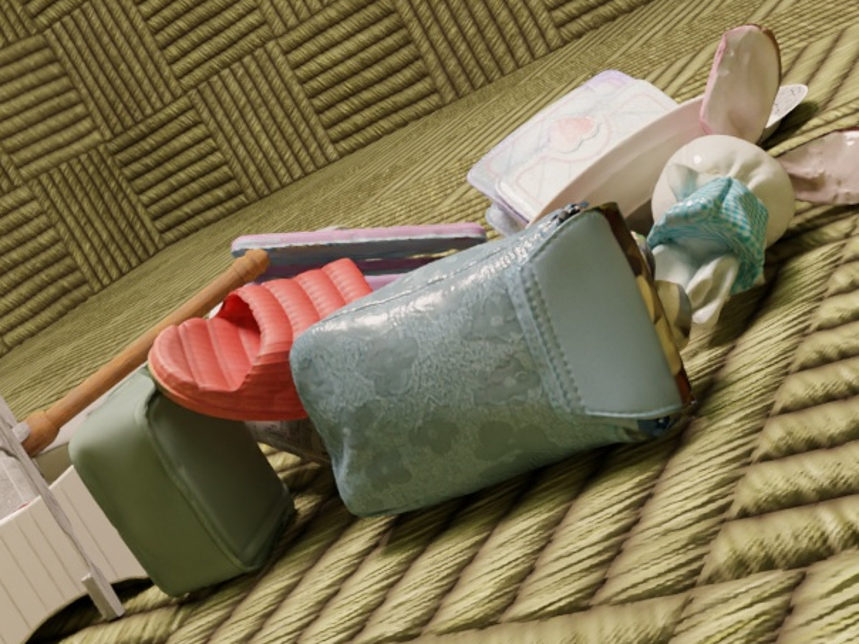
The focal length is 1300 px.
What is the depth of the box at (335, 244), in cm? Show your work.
Endpoints: (230, 251), (487, 239)
True size ≈ 21.5 cm
Size in pixels = √((487 − 230)² + (251 − 239)²) = 257 px
Depth = focal length × true size / size in pixels = 1300 × 21.5 / 257 = 108.8 cm
